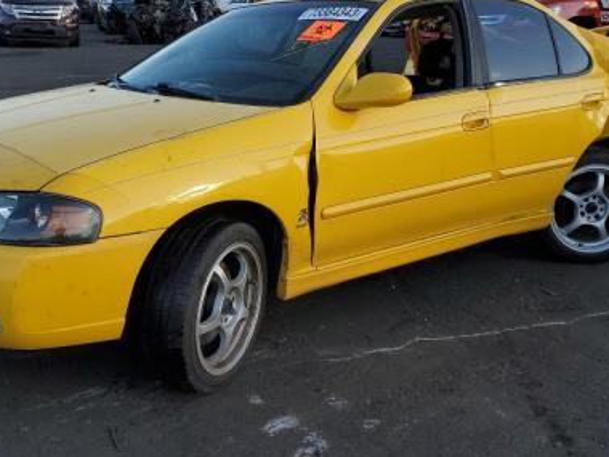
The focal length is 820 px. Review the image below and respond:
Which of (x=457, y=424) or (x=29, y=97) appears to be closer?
(x=457, y=424)

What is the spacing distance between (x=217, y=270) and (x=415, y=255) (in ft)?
3.91

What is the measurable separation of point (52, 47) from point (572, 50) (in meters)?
17.0

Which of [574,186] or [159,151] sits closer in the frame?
[159,151]

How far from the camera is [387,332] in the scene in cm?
389

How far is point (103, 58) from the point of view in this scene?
16864mm

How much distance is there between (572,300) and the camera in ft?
14.4

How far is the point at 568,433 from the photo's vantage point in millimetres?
3094

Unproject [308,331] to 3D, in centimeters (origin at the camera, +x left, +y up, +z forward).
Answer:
(-2, -48, 388)

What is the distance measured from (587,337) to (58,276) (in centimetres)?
247

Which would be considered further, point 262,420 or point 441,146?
point 441,146

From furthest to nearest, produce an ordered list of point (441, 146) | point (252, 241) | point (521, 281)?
point (521, 281), point (441, 146), point (252, 241)

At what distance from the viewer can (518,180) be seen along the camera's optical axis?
4350 mm

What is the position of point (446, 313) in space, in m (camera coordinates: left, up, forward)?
(-0.70, -0.42, 4.15)

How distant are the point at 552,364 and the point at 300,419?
122 centimetres

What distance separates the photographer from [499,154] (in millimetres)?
4204

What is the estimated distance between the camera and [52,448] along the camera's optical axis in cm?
282

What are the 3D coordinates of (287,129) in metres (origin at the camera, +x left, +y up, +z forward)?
(0.07, 0.41, 3.34)

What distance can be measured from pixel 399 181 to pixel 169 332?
1325 mm

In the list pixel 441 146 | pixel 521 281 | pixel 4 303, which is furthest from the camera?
pixel 521 281

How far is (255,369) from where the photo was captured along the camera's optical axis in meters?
3.48

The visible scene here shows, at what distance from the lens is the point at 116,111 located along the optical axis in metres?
3.50

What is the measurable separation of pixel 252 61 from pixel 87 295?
61.0 inches
